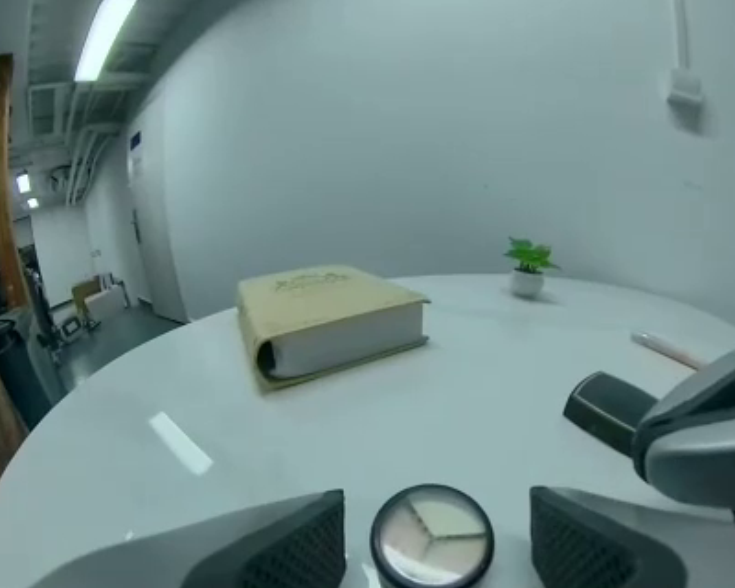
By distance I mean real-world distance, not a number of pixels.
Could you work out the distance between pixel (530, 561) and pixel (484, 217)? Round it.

roughly 34 in

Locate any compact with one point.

(434, 542)

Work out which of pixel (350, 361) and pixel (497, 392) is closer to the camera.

pixel (497, 392)

